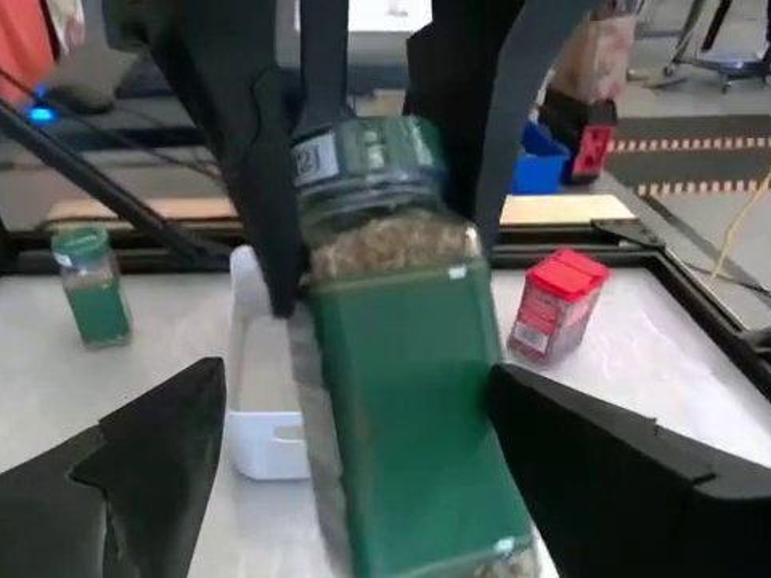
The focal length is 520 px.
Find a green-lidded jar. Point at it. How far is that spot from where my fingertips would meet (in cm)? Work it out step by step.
Where the fingertips would meet: at (364, 381), depth: about 10.9 cm
Green-lidded jar: at (79, 246), depth: about 44.0 cm
Ahead = object depth - fingertip depth = 44.0 - 10.9 = 33.1 cm
Right of the fingertips: about -21.0 cm
Down from the fingertips: about -5.8 cm
Straight-line distance = sqrt(ahead^2 + right^2 + down^2) = sqrt(33.1^2 + (-21.0)^2 + (-5.8)^2) = 39.6 cm
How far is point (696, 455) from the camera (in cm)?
6.6
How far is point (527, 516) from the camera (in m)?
0.099
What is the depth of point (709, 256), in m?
1.979
